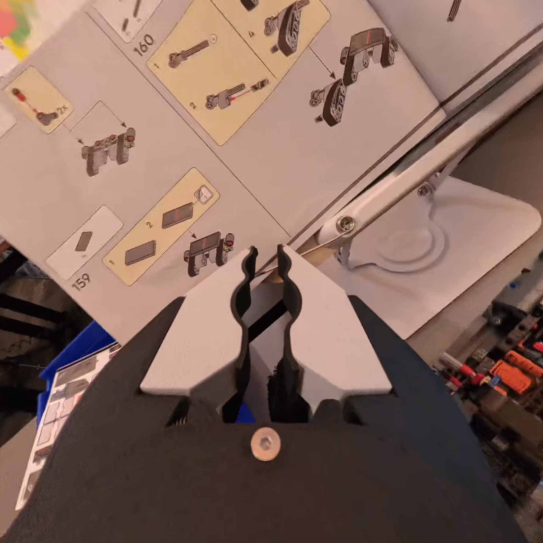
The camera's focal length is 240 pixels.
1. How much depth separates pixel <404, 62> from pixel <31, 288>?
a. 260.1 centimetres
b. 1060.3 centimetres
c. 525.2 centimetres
a
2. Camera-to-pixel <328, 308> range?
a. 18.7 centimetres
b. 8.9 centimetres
b
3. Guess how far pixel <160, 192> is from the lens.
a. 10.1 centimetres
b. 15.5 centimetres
b
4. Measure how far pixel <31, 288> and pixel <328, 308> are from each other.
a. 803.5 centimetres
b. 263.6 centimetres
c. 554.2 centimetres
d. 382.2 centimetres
d
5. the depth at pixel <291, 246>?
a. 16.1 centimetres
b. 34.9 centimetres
a
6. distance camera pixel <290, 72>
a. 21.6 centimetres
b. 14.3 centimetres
b
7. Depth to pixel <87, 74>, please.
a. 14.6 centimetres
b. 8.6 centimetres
a
